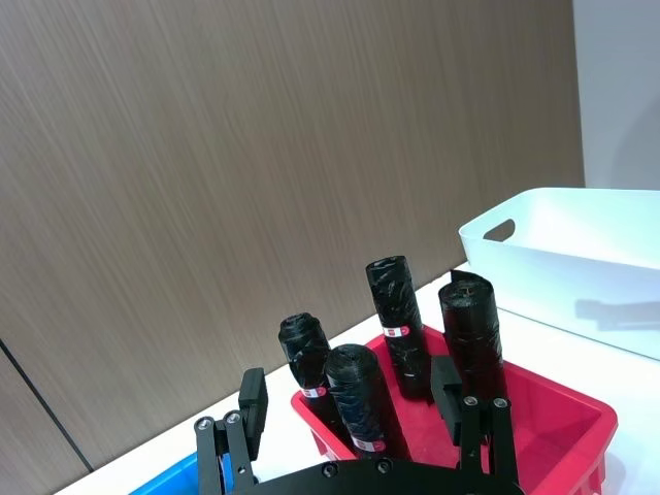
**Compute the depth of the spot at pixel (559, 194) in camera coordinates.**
0.627 m, roughly.

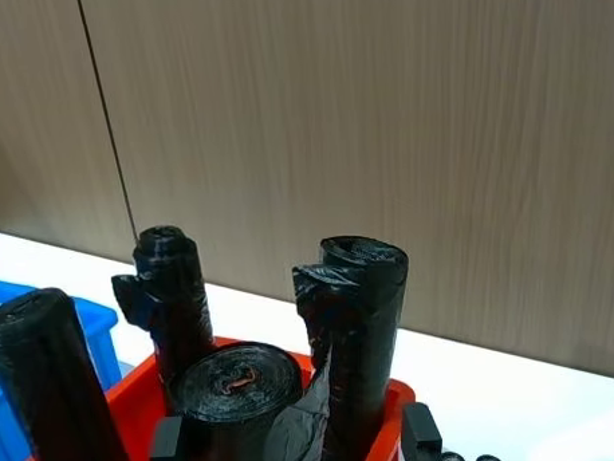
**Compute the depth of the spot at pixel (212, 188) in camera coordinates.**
0.552 m, roughly.

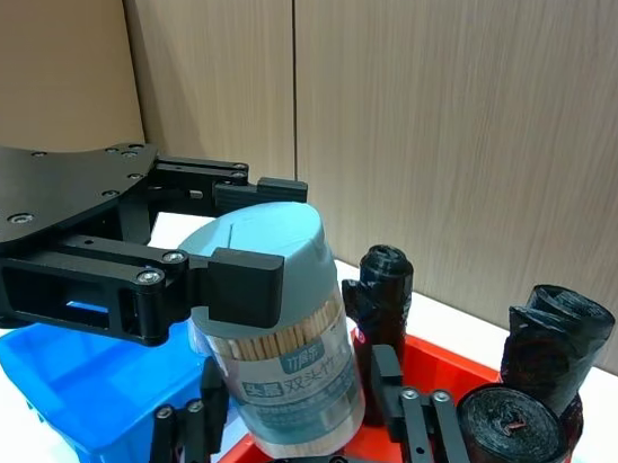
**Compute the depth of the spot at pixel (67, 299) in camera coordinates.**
0.108 m, roughly.

